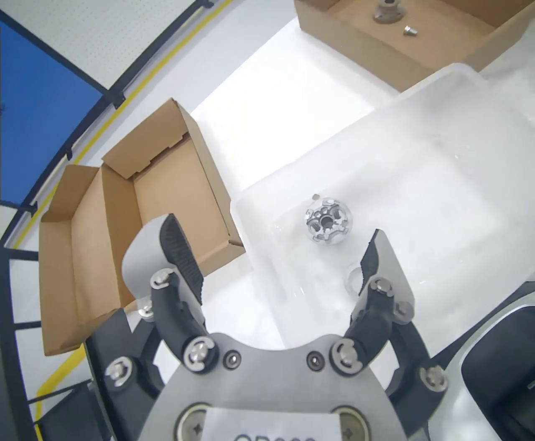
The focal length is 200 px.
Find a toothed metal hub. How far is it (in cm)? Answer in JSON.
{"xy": [329, 220], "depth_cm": 23.3}
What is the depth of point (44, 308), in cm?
36.7
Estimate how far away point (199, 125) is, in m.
0.41
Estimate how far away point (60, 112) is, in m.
1.30
